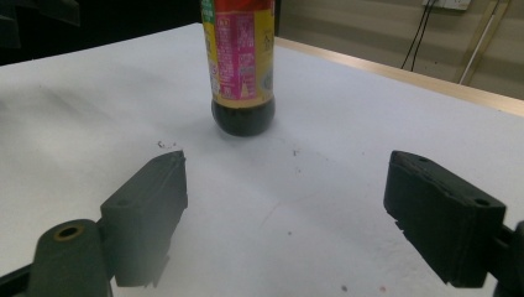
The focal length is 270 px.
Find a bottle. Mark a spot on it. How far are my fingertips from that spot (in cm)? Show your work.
Where the fingertips would meet: at (282, 164), depth ≈ 11.2 cm
Bottle: at (242, 74), depth ≈ 22.9 cm
Ahead = object depth - fingertip depth = 22.9 - 11.2 = 11.7 cm
Right of the fingertips ≈ -2.5 cm
Down from the fingertips ≈ -6.9 cm
Total distance = sqrt(ahead^2 + right^2 + down^2) = sqrt(11.7^2 + (-2.5)^2 + (-6.9)^2) = 13.8 cm
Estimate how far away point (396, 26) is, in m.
1.295
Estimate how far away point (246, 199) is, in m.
0.208
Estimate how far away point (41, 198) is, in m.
0.210
